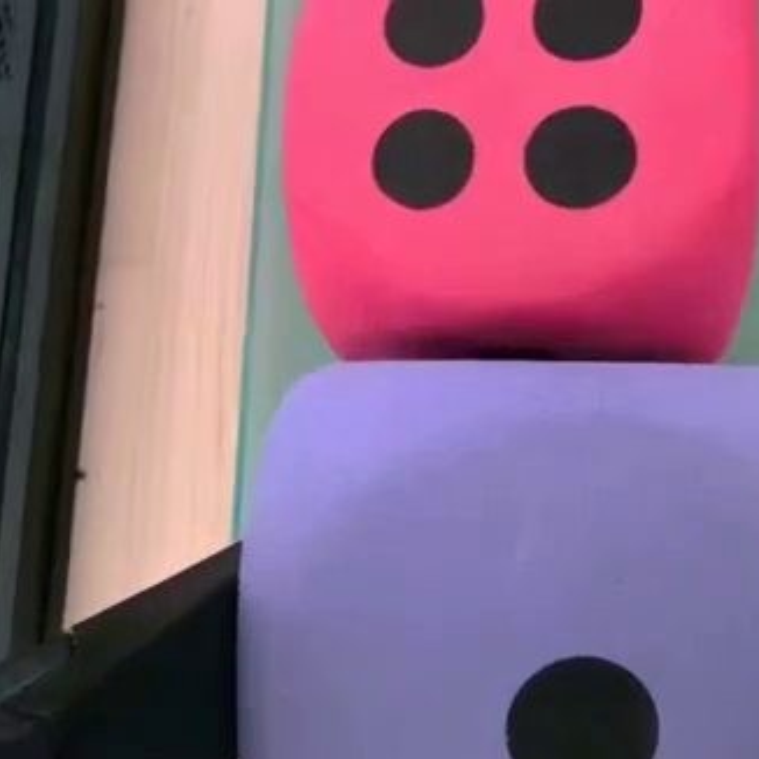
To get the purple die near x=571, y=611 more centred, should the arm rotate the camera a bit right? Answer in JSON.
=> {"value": "yes"}
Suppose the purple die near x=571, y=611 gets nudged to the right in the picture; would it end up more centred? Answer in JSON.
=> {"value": "no"}
